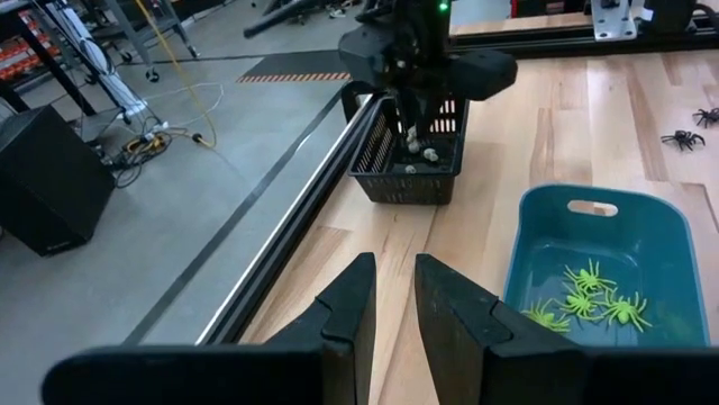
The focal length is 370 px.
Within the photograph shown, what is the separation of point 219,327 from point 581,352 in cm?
32.4

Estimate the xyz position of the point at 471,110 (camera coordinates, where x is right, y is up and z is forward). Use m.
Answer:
(0.148, 0.129, 0.495)

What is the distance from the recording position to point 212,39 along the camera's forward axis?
13.822 ft

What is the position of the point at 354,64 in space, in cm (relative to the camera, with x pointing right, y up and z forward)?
(-0.7, 12.7, 32.7)

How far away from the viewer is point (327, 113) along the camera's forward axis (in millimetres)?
2354

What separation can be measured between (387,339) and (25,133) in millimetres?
2208

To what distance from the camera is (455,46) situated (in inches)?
24.91

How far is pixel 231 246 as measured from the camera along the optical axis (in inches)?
64.61

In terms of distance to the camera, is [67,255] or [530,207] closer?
[530,207]

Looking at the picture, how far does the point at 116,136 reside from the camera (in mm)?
2773

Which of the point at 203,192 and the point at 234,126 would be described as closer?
the point at 203,192

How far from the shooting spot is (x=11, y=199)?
5.392ft

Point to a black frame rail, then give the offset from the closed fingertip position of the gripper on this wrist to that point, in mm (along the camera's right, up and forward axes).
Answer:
[293,241], offset (-82, -18, 271)

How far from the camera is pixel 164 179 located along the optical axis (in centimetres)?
221.9

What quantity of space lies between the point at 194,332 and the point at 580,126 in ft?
4.575

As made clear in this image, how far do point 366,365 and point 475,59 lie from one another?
30.0cm

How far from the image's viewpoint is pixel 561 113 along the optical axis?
449mm

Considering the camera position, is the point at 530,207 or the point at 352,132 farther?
the point at 352,132
